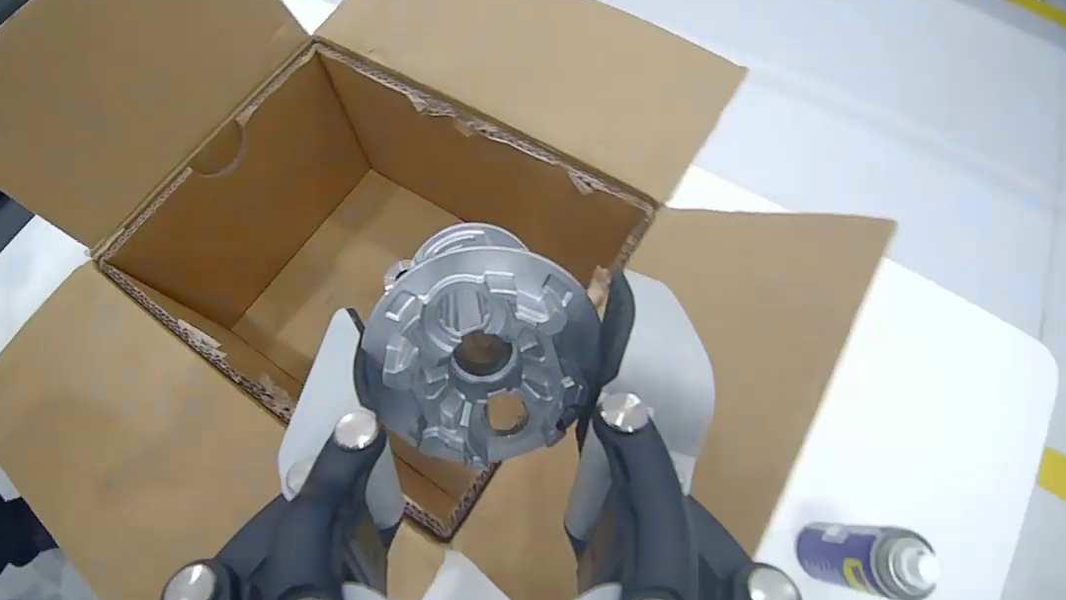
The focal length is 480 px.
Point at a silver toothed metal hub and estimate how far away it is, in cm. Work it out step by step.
Position in the image: (478, 356)
Endpoints: (417, 446), (543, 256)
Apparent size = √((543 - 417)² + (446 - 256)²) = 228 px
Actual size ≈ 5.2 cm
Distance = focal length × actual size / apparent size = 480 × 5.2 / 228 = 10.9 cm
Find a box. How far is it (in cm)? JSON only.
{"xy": [213, 203], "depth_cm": 36.6}
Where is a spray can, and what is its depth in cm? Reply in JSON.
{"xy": [863, 563], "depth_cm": 29.2}
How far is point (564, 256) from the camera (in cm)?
42.5
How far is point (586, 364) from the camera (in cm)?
10.8
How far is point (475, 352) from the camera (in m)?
0.108
